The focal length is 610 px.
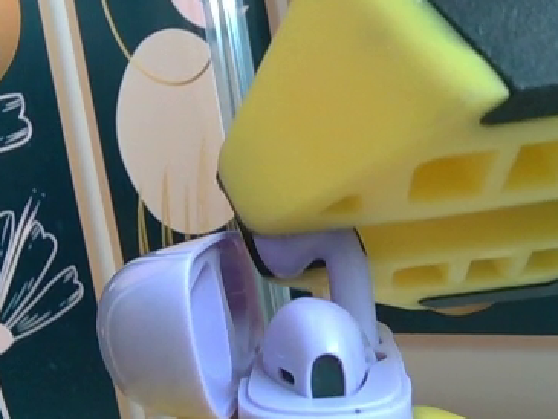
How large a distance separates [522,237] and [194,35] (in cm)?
73.3

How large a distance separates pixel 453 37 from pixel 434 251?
4.1cm

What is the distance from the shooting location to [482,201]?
0.263 feet

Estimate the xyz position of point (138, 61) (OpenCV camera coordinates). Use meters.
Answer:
(-0.156, -0.165, 0.691)

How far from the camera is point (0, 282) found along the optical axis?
52.9cm

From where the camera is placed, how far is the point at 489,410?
714mm

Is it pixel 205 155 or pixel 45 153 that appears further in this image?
pixel 205 155

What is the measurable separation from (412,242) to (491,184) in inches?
0.93

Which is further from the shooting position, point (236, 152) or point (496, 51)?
point (236, 152)

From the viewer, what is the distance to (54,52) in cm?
59.6

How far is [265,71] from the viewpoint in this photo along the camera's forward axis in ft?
0.274

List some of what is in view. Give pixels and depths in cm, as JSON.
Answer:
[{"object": "seated earbud", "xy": [318, 366], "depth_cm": 6.5}, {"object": "purple earbud", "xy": [323, 257], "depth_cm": 8.9}]

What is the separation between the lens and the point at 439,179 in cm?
8.0

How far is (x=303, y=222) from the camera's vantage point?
81 millimetres

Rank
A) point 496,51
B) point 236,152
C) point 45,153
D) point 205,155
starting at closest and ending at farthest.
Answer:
point 496,51, point 236,152, point 45,153, point 205,155

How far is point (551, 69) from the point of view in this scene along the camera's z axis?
0.061 metres

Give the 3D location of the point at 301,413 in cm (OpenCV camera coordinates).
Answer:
(0.2, 2.1, 6.2)
